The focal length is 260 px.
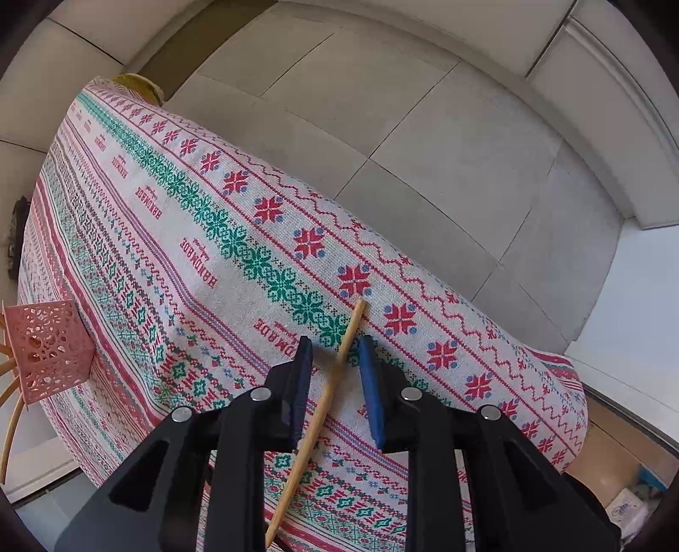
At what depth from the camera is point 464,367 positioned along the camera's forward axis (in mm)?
113

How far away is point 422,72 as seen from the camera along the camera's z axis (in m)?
0.399

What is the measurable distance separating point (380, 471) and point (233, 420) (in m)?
0.111

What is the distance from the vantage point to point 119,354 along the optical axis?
159mm

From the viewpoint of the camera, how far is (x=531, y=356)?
0.381 feet

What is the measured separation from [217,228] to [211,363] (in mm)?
79

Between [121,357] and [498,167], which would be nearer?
[121,357]

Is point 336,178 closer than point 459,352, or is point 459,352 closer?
point 459,352

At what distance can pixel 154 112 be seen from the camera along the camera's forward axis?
155 millimetres

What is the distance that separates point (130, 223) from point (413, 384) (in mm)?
217

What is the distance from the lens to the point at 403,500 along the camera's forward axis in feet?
0.396

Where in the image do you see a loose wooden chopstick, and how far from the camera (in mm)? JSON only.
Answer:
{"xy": [329, 384], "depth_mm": 126}

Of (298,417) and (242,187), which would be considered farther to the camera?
(242,187)

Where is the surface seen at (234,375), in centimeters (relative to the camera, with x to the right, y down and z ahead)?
(-5.7, 5.4, 13.6)

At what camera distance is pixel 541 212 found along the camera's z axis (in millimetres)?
378

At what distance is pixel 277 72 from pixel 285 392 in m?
0.645

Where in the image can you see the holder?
[47, 350]

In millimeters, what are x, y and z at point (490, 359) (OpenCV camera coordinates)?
(79, 39, 111)

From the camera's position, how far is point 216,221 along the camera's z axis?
131 mm
